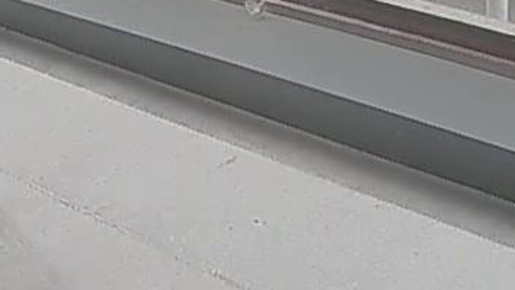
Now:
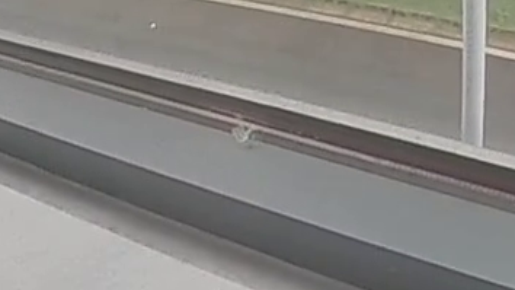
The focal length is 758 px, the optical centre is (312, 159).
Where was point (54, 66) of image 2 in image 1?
out of view
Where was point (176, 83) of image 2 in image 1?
out of view
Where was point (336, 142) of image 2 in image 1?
[345, 12]
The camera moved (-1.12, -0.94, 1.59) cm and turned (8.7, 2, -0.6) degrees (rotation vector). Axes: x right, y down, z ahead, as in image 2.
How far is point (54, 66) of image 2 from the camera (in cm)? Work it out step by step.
Match in image 1: out of view, so can't triangulate
Depth ≈ 62.2 cm
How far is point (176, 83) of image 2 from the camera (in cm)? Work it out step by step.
Match in image 1: out of view, so can't triangulate
Depth ≈ 56.0 cm
